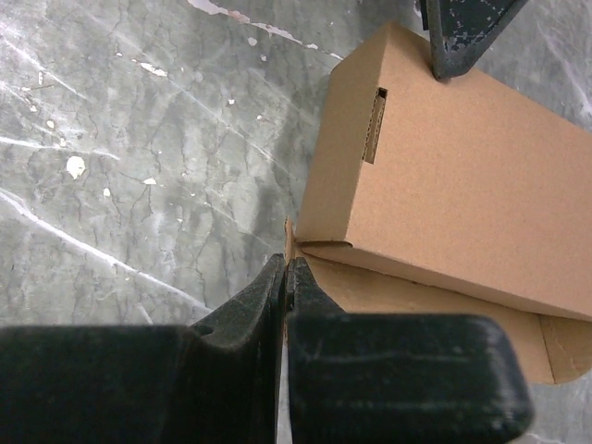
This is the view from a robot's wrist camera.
Operator: Between the spot at (368, 216) and the spot at (156, 134), what's the distance (m)? Leave out the unit.
Robot: 0.098
Operator: Given the spot at (156, 134) and the spot at (204, 420), return the one farther from the camera.
Robot: spot at (156, 134)
Operator: Based on this photo, what's the distance between the spot at (451, 163) and the spot at (130, 80) (m)? Leave out the unit.
Robot: 0.140
Operator: Along the viewing direction, how far away is the spot at (456, 21) (m)? Leave out the unit.
Robot: 0.128
Operator: What distance separates the spot at (204, 420) from the spot at (456, 21) (m)? Leave out the unit.
Robot: 0.144
